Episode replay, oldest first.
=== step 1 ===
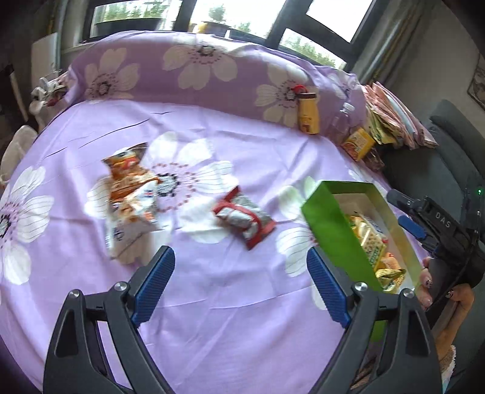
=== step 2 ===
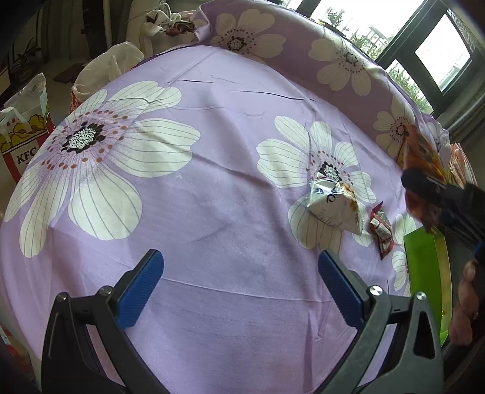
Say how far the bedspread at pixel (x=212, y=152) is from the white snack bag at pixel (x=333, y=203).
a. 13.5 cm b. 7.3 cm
a

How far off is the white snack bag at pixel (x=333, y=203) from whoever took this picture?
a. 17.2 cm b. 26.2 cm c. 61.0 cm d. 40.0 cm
a

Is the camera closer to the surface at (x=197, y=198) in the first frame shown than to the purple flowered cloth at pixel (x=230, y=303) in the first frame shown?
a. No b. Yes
a

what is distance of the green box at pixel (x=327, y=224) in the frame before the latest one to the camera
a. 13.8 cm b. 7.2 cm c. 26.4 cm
c

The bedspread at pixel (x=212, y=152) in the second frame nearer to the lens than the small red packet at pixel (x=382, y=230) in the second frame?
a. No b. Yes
b

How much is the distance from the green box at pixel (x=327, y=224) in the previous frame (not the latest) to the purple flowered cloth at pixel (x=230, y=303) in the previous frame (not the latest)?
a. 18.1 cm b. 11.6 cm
a

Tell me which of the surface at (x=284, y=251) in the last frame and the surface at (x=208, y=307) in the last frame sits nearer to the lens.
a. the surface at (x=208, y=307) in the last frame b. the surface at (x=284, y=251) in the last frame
a

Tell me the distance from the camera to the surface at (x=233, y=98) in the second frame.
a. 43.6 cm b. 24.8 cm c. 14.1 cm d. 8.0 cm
b

